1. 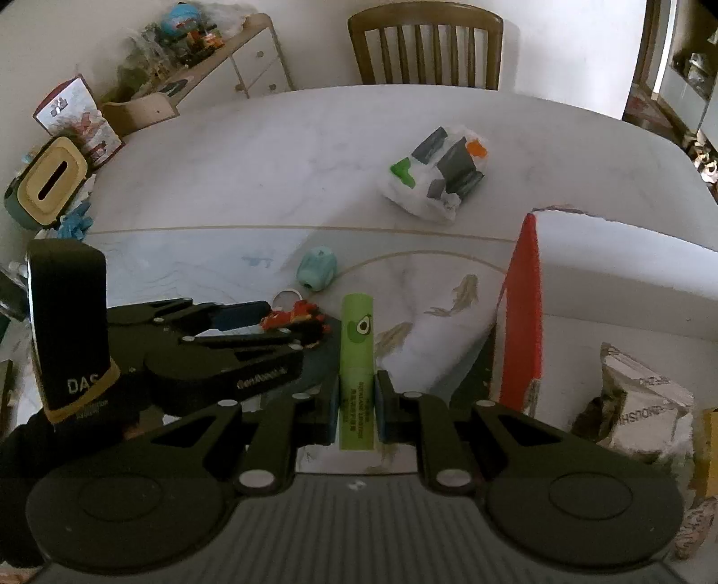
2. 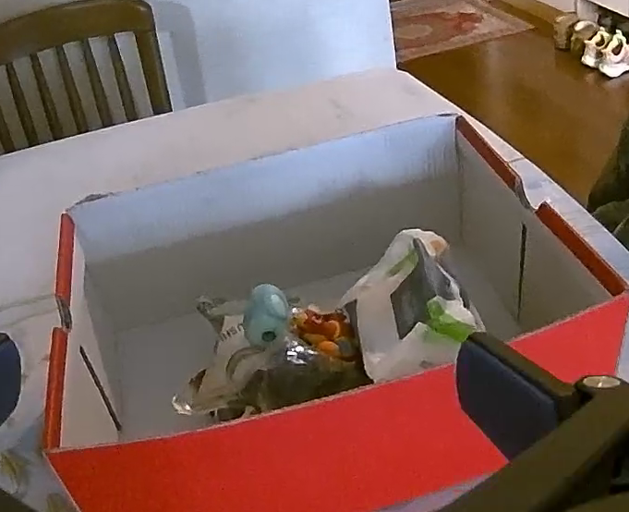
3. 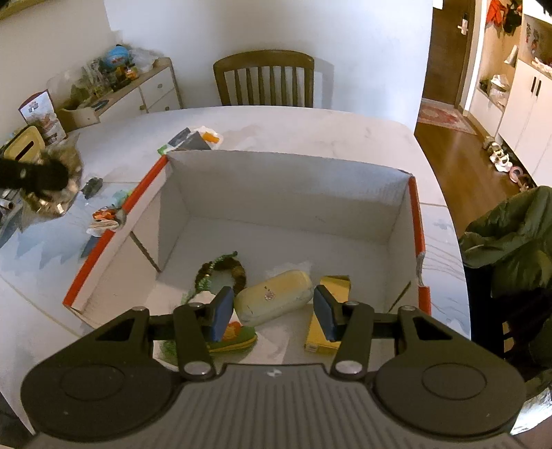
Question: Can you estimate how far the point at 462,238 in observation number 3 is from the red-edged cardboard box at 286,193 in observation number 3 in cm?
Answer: 65.5

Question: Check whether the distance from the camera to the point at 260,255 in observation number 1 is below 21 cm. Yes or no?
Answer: No

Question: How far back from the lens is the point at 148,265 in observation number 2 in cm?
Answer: 45.5

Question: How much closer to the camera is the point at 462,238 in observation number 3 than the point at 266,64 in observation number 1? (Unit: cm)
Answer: 23.1

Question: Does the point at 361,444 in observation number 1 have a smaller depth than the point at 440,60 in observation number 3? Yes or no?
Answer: Yes

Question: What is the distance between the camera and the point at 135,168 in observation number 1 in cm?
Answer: 47.0

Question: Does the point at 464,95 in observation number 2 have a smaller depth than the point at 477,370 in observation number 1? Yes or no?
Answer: No

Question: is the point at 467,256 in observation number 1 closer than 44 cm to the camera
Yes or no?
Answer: Yes

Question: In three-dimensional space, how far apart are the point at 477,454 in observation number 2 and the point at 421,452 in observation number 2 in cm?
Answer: 3.6

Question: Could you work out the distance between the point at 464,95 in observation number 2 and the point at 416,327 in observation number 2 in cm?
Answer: 210.0

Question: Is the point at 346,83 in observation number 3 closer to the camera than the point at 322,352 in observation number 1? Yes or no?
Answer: No

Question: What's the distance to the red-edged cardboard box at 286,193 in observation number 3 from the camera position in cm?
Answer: 27.5

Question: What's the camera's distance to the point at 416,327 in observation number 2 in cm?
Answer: 32.7

